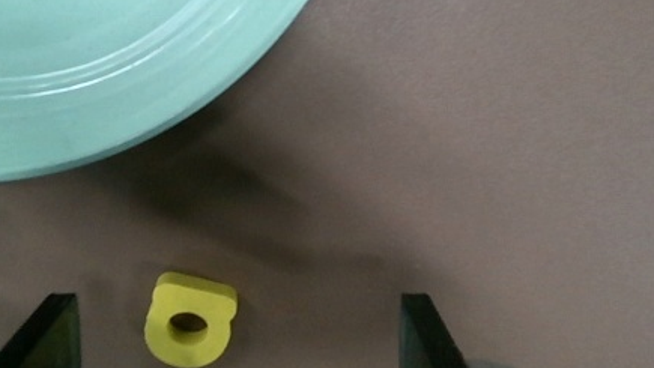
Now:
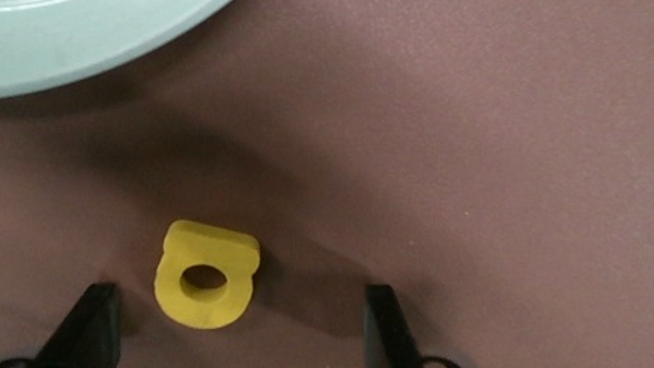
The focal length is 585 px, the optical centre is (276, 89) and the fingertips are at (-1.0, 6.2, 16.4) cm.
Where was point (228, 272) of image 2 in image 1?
[208, 318]
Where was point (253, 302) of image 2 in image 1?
[231, 344]
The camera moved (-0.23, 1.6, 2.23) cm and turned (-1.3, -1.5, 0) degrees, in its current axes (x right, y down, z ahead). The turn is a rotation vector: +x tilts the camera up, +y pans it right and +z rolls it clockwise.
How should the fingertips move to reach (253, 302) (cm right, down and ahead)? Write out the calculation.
Same point in image 1: (231, 344)
Lens distortion: small
Without the rotation = (231, 344) rotated by (1.3, 1.5, 0) degrees = (247, 328)
Disparity in y = 328 - 302 = 26 px
Pixels from centre = 328 - 89 = 239 px
Depth = (focal length × move down - pixels from centre × move ahead) / disparity = (585 × 1.6 - 239 × 2.23) / 26 = (936 - 532.97) / 26 = 403.03 / 26 = 15.5 cm
Right of the camera = (x - centre x) × depth / focal length = (253 - 276) × 15.5 / 585 = -0.6 cm
Down from the camera = (y - centre y) × depth / focal length = (302 - 89) × 15.5 / 585 = 5.6 cm
Offset = (right, down, depth) - fingertips = (-0.6, 5.6, 15.5) - (-1.0, 6.2, 16.4) = (0.4, -0.6, -0.9) cm
Between the fingers? yes
